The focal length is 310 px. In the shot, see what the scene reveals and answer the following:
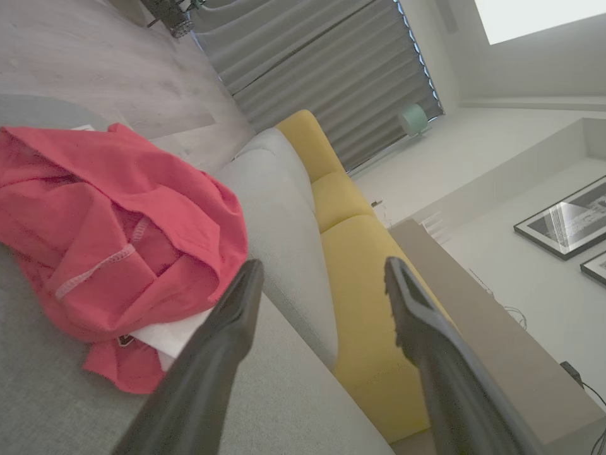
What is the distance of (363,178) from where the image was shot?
122.03 inches

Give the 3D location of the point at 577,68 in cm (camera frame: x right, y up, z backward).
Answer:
(196.6, 114.1, -199.1)

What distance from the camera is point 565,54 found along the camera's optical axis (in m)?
2.022

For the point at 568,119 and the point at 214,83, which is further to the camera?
the point at 214,83

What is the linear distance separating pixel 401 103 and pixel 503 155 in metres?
1.688

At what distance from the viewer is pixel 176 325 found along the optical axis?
251 millimetres

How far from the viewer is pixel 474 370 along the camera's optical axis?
0.065 m

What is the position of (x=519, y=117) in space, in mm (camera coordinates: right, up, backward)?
(1785, 909, -2379)

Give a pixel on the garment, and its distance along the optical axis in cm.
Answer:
(95, 220), 21.2 cm

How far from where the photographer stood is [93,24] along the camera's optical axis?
1290 millimetres

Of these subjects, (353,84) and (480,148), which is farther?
(353,84)

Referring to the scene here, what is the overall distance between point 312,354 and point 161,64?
6.254 feet

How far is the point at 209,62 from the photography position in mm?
3116

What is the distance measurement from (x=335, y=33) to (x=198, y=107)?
195.2cm

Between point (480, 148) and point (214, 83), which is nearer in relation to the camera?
point (480, 148)

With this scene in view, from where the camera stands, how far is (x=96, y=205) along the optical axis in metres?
0.217

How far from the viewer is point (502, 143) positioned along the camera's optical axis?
2172 mm

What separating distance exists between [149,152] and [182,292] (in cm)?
12.4
